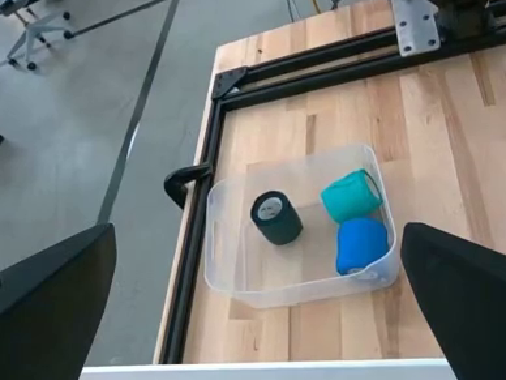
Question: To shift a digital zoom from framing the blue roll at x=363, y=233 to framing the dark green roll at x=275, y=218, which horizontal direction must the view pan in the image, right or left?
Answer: Left

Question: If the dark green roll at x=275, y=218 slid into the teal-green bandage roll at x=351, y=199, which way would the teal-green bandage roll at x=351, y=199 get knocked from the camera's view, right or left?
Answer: Right

